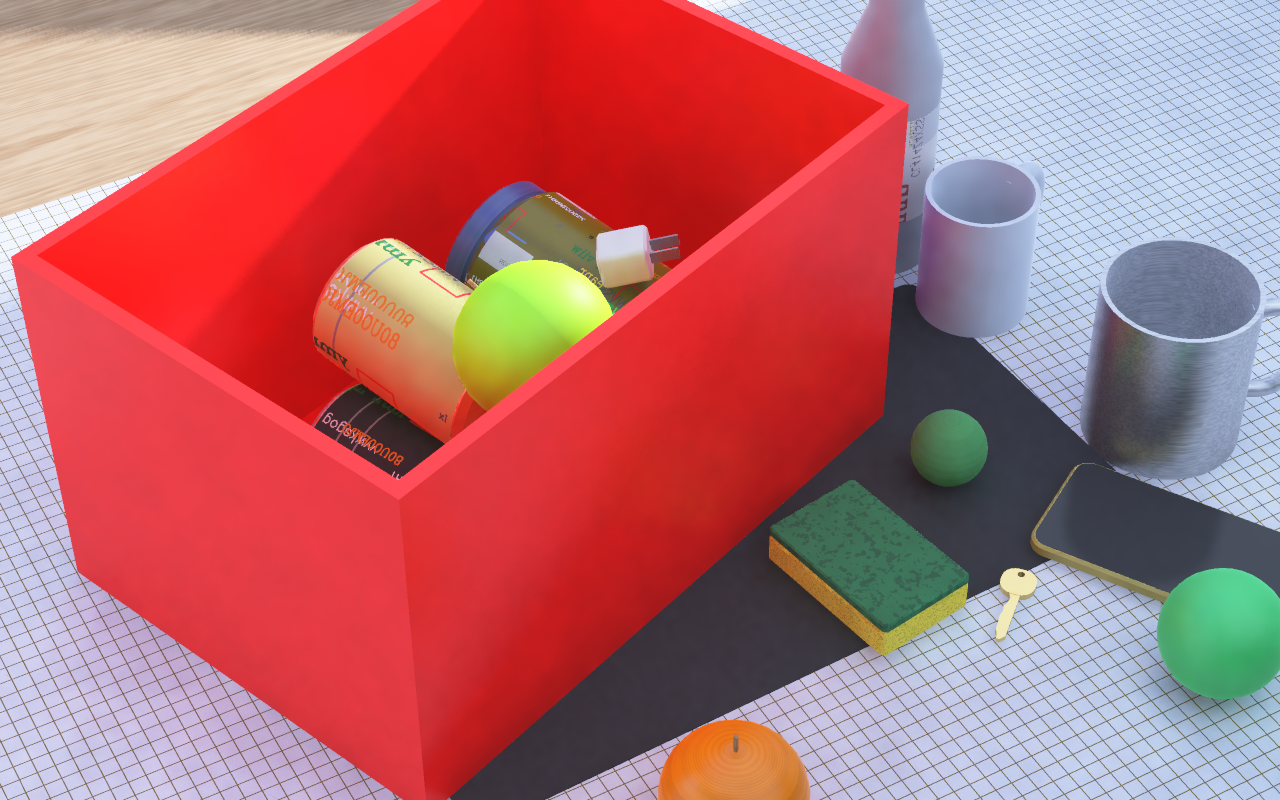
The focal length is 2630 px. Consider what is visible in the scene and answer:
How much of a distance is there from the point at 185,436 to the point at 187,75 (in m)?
1.68

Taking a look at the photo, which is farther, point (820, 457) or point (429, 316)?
point (820, 457)

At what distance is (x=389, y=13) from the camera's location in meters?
2.96

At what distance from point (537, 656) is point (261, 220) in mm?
282

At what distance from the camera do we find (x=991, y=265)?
5.004 feet

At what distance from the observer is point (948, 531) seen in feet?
4.74

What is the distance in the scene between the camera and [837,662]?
4.510 ft

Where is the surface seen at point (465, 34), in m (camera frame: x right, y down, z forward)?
(-0.097, -0.204, 1.467)

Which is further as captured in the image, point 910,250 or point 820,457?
point 910,250

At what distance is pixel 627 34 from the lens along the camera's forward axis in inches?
57.86

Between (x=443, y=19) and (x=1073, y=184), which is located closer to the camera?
(x=443, y=19)

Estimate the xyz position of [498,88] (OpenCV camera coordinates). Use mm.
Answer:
(-81, -179, 1514)

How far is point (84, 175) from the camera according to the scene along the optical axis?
2737 millimetres

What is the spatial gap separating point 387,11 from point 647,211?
4.856 ft

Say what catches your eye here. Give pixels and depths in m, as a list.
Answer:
- can (398, 333): 1.353 m
- ball (1221, 633): 1.312 m

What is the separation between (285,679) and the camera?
4.340 feet

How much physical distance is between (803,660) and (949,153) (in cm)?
45.1

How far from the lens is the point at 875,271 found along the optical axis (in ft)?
4.66
